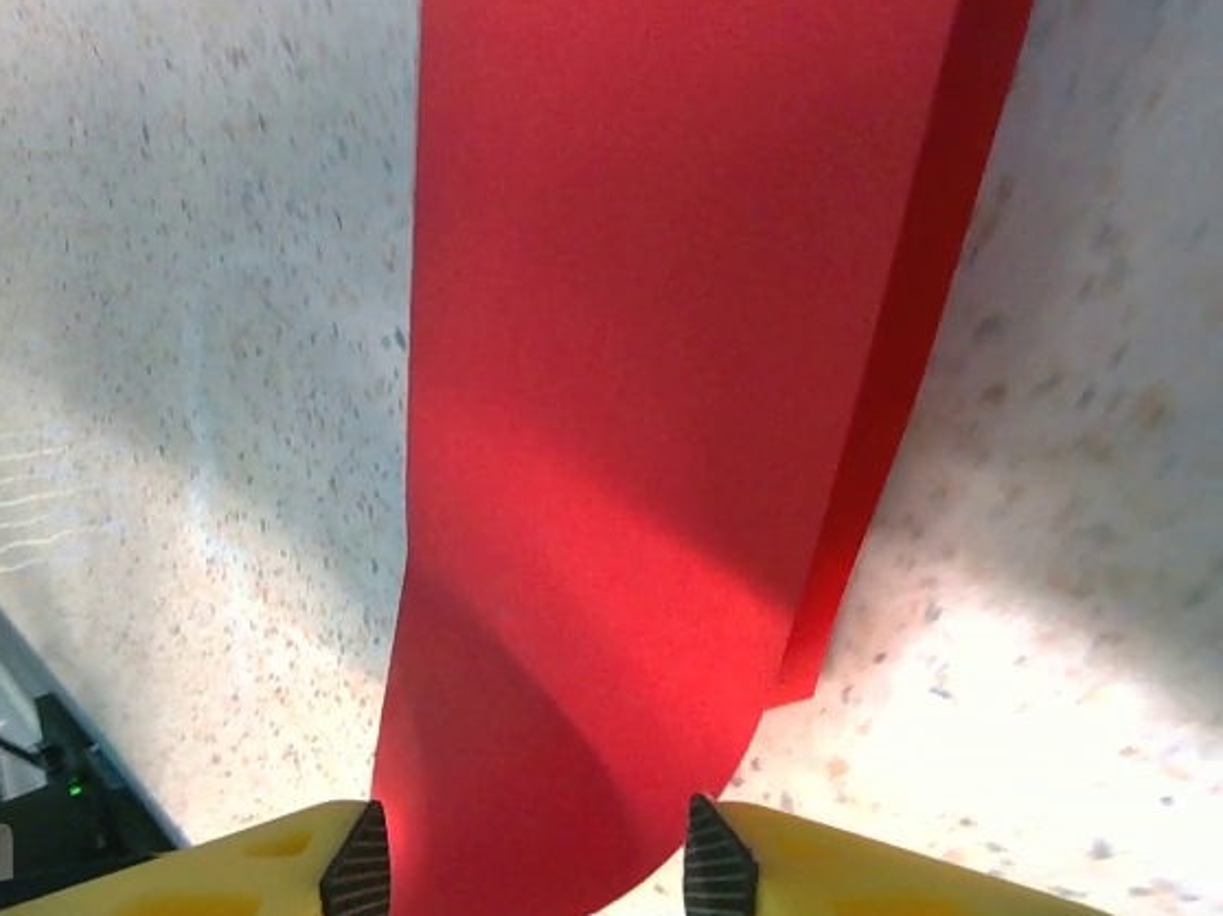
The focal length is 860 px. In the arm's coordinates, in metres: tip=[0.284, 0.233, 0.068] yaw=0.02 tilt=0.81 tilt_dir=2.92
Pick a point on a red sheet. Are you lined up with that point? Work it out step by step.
Red sheet: at (693, 198)
Where the gripper would land if lowered straight down: (795, 677)
Error right in the picture ≈ -0.022 m
Error up in the picture ≈ 0.069 m
Picture right, in the arm's axes = (cos(yaw), sin(yaw)) = (cos(0.02), sin(0.02)) = (1.000, 0.020)
Picture up, in the arm's axes = (-sin(yaw), cos(yaw)) = (-0.020, 1.000)
Move = error right × picture right + error up × picture up = -0.022 × (1.000, 0.020) + 0.069 × (-0.020, 1.000) = (-0.023, 0.069) m
Target = tip + move = (0.284, 0.233) + (-0.023, 0.069) = (0.261, 0.302) m
Length of the move = √((-0.023)² + 0.069²) = 0.073 m
Lined up (within 0.02 m)? 0.073 ≥ 0.02, so no
